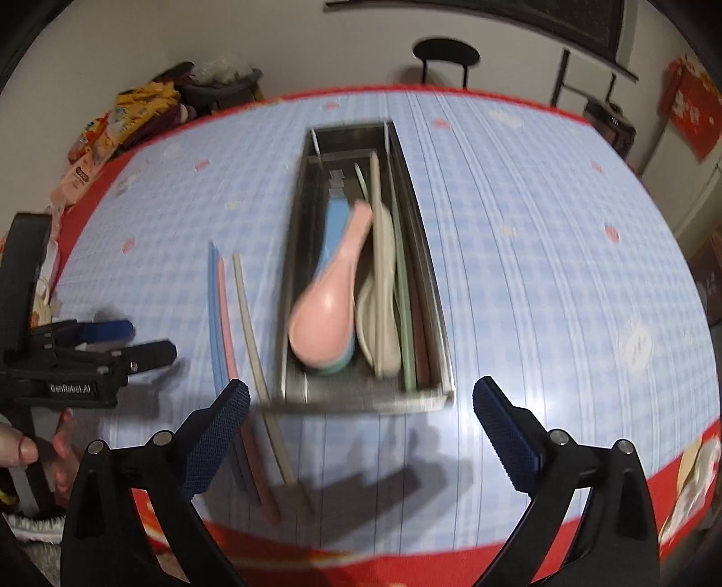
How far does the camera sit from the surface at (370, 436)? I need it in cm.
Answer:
16.1 centimeters or so.
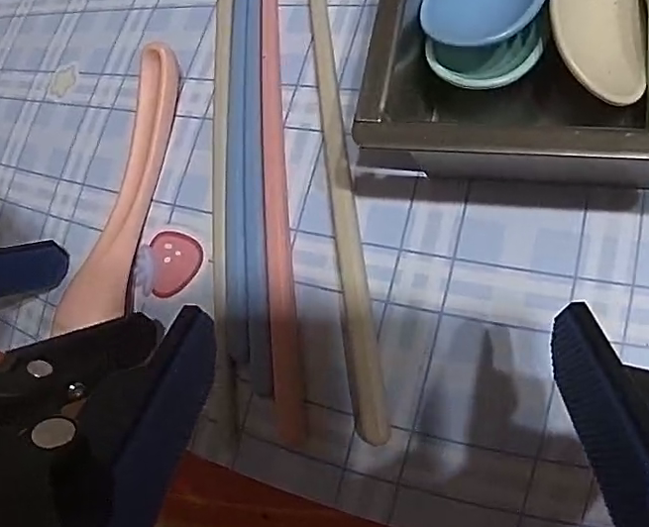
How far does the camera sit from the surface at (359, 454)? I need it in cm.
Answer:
17.0 centimeters or so.
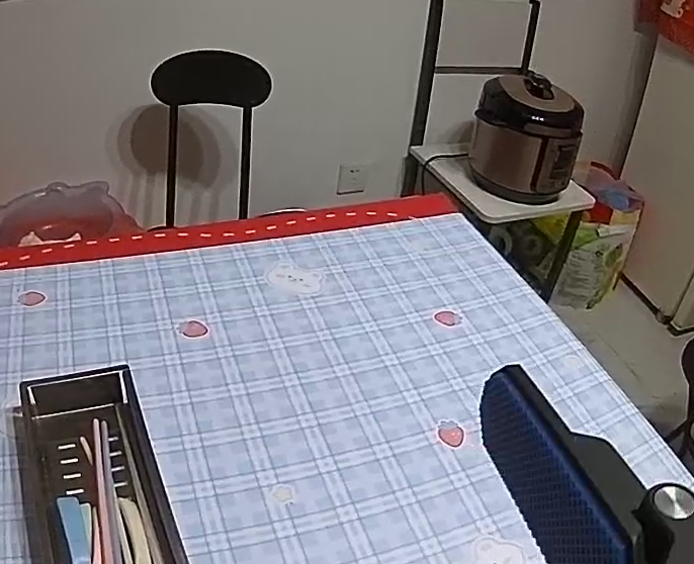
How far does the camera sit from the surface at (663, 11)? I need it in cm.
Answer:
161.0 centimeters or so.
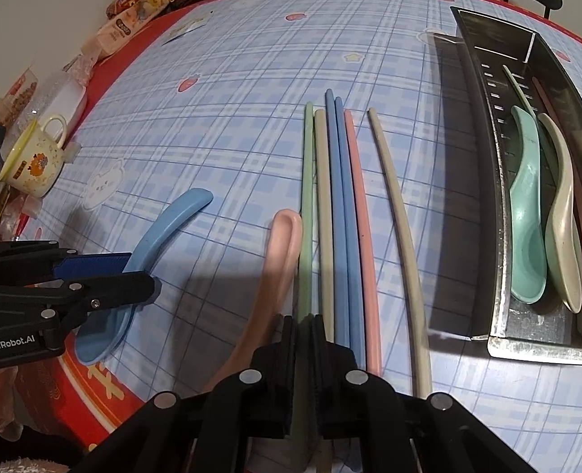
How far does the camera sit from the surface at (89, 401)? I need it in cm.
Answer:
14.4 centimeters or so.
